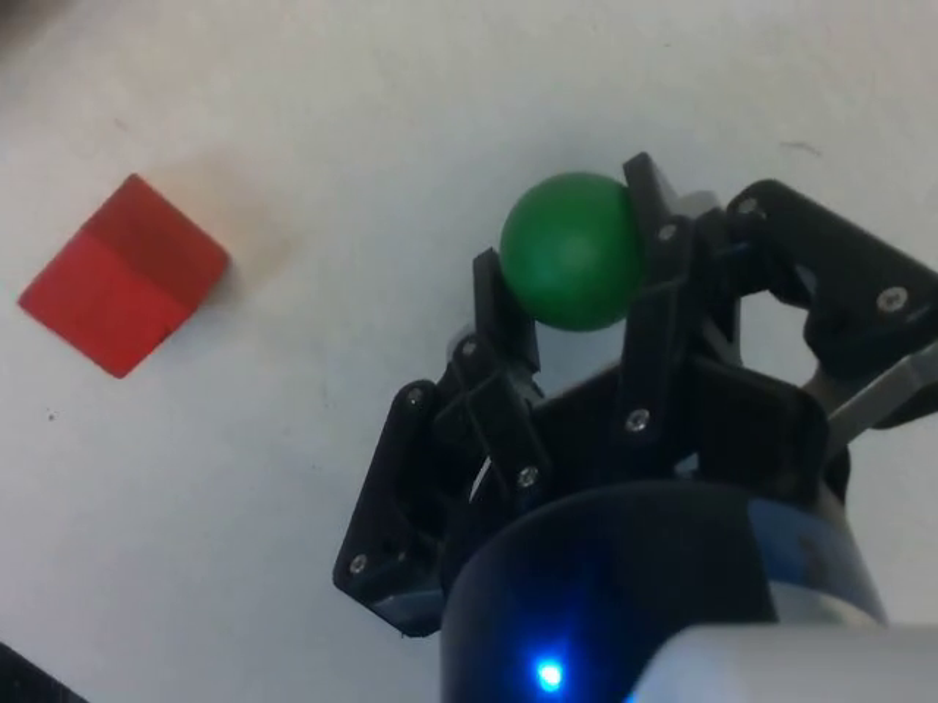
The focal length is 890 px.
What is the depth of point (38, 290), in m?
0.333
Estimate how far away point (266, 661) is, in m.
0.546
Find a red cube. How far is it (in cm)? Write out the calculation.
Location: (128, 279)
Endpoints: (71, 343), (186, 215)
Apparent size = sqrt((186 - 71)^2 + (343 - 215)^2) = 172 px
Physical size: about 6.7 cm
Distance = focal length * physical size / apparent size = 890 * 6.7 / 172 = 34.7 cm
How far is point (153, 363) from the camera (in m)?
0.414
